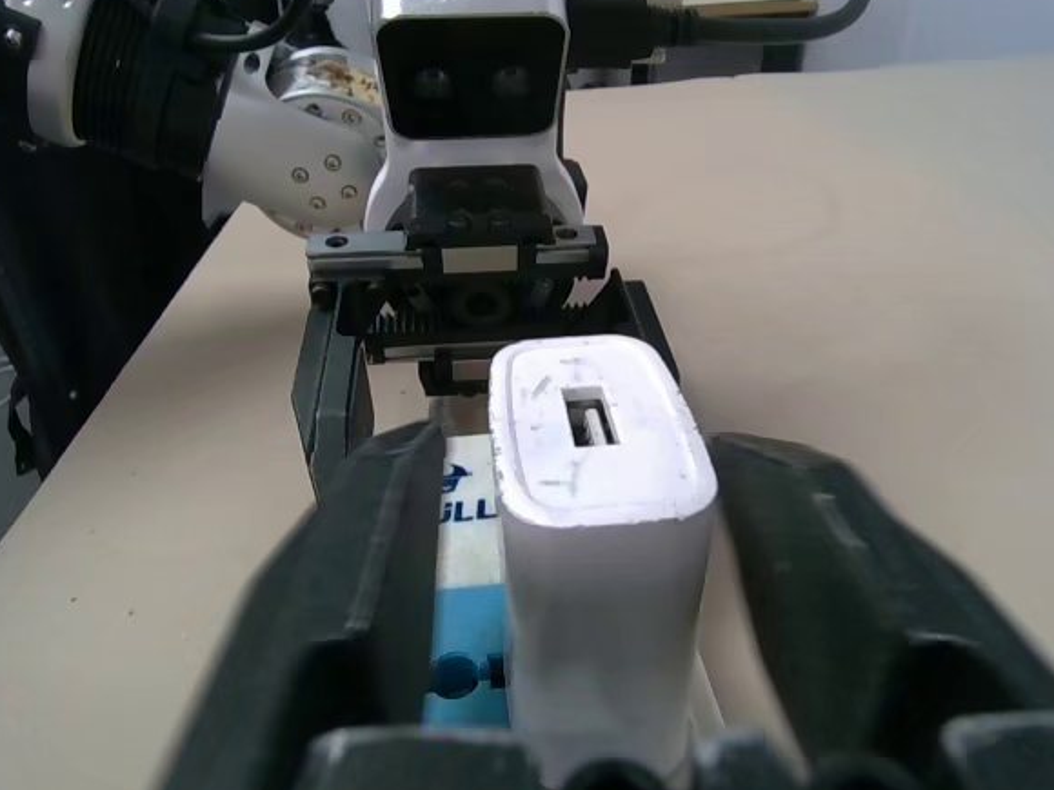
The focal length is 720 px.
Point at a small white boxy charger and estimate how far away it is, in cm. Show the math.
Location: (606, 480)
Edge pixels: (504, 566), (707, 553)
Span in pixels = sqrt((707 - 504)**2 + (566 - 553)**2) = 203 px
Physical span ~ 2.4 cm
Depth = focal length * physical span / span in pixels = 720 * 2.4 / 203 = 8.5 cm
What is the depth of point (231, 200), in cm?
26.6
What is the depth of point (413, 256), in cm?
16.4
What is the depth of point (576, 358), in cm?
10.3
